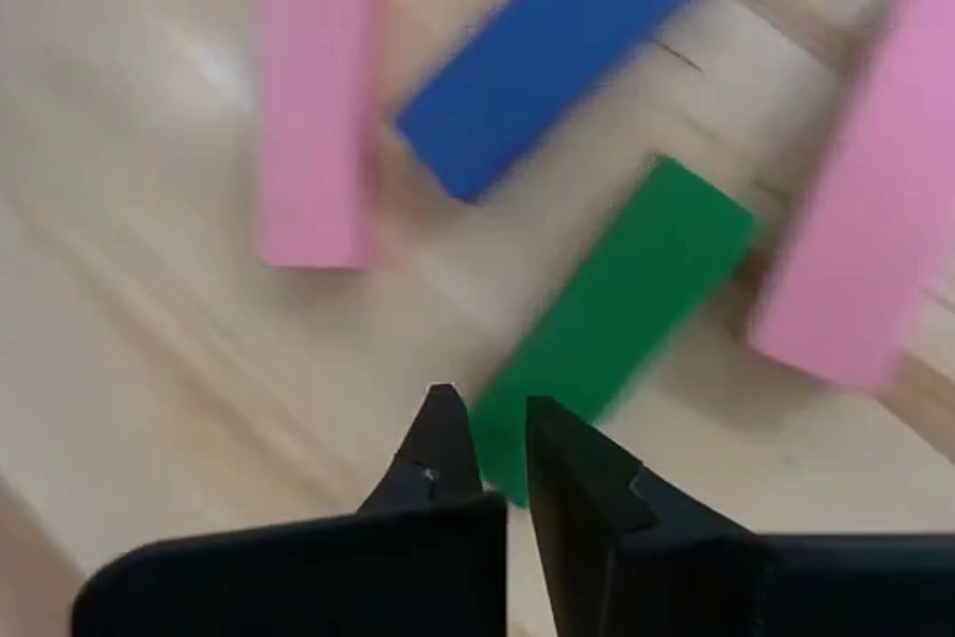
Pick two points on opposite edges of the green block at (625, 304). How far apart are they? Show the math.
True span ~ 7.3 cm
Opposite edges: (489, 480), (715, 190)
Span in pixels = sqrt((715 - 489)**2 + (480 - 190)**2) = 368 px
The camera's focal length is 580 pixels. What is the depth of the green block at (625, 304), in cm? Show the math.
Depth = focal length * true span / span in pixels = 580 * 7.3 / 368 = 11.5 cm
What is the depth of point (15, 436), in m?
0.17
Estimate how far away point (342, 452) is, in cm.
14.6
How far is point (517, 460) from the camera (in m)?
0.12
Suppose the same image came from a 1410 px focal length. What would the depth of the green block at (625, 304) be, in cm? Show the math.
Depth = focal length * true span / span in pixels = 1410 * 7.3 / 368 = 28.0 cm
